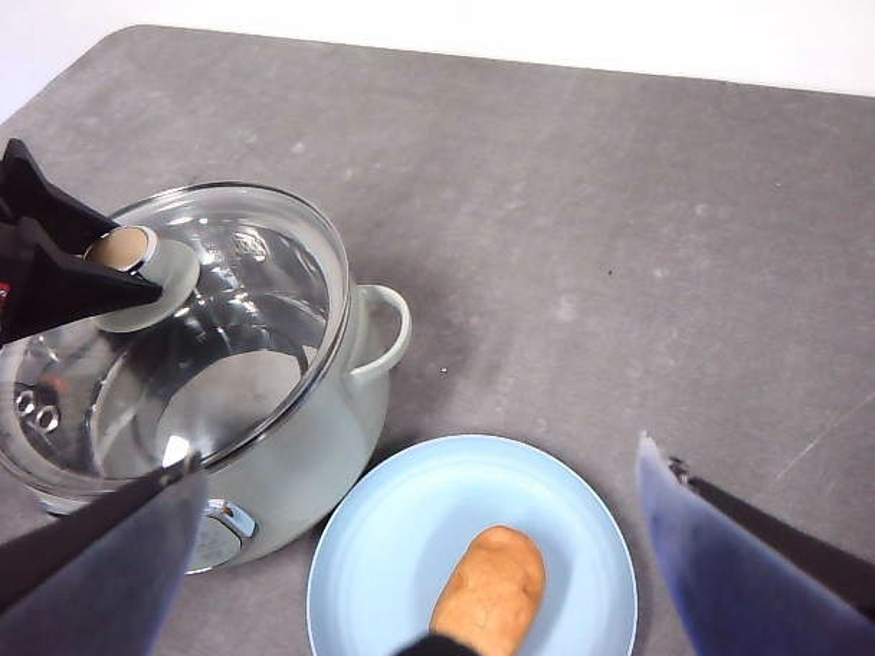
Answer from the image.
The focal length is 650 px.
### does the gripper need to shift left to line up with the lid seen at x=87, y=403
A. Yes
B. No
A

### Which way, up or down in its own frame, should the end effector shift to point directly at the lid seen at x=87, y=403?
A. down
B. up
A

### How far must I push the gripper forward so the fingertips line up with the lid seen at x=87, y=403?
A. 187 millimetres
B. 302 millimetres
B

